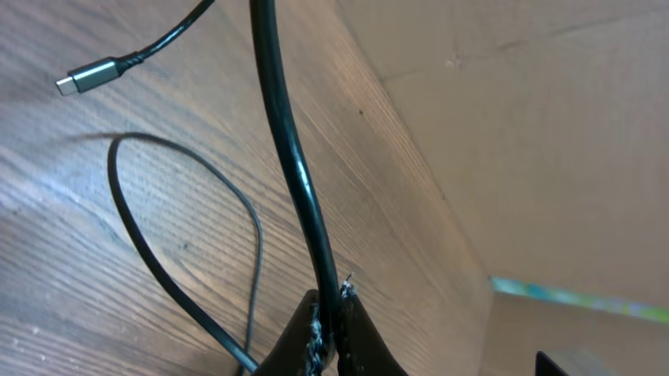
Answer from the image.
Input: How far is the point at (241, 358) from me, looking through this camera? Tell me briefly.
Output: The point at (241, 358) has a depth from the camera of 0.333 m.
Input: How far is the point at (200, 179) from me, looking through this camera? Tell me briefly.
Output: The point at (200, 179) has a depth from the camera of 0.308 m.
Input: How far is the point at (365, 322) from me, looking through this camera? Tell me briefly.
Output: The point at (365, 322) has a depth from the camera of 0.073 m.
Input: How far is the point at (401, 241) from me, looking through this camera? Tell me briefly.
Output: The point at (401, 241) has a depth from the camera of 0.578 m.
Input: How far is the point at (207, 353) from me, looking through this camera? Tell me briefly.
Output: The point at (207, 353) has a depth from the camera of 0.313 m.
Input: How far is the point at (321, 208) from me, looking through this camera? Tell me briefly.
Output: The point at (321, 208) has a depth from the camera of 0.430 m.
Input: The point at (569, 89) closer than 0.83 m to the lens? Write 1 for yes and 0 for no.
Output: 1
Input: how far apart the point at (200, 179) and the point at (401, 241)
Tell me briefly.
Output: The 3D distance between the point at (200, 179) and the point at (401, 241) comes to 0.372 m.
